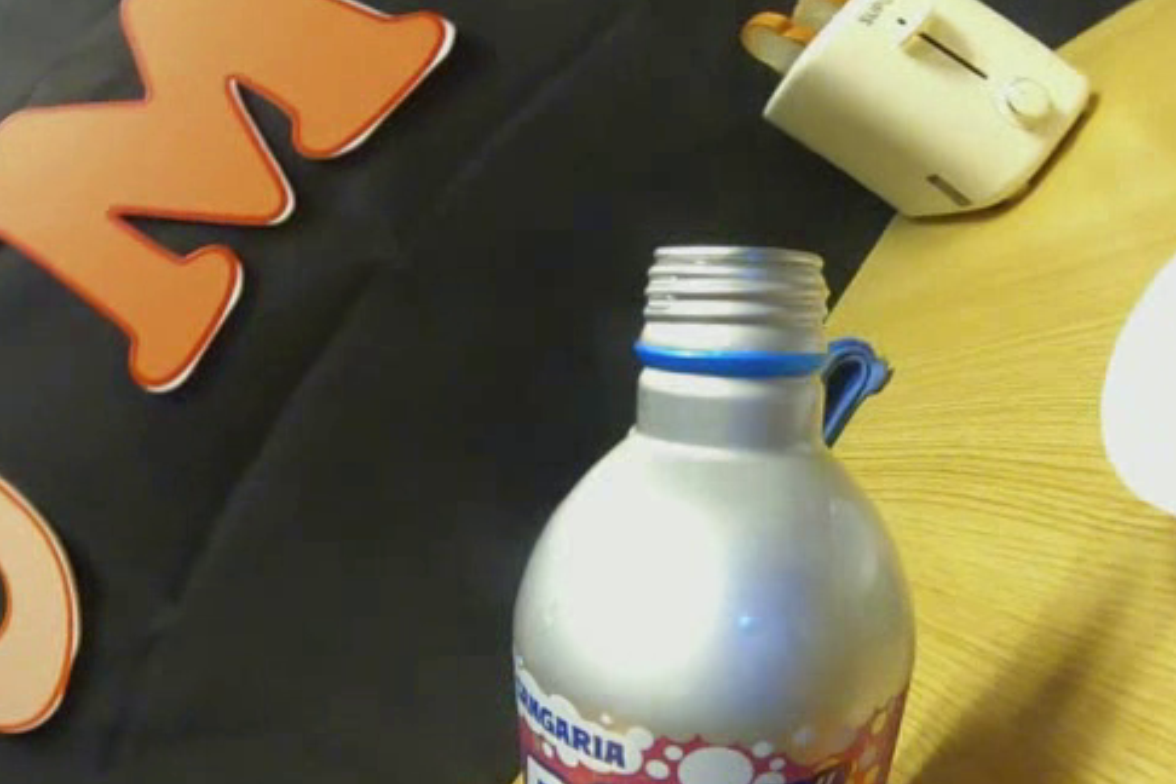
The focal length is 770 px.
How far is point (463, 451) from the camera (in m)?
0.507
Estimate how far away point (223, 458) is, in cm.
45.8
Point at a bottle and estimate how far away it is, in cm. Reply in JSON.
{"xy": [717, 623], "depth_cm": 9.2}
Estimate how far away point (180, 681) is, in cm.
47.0
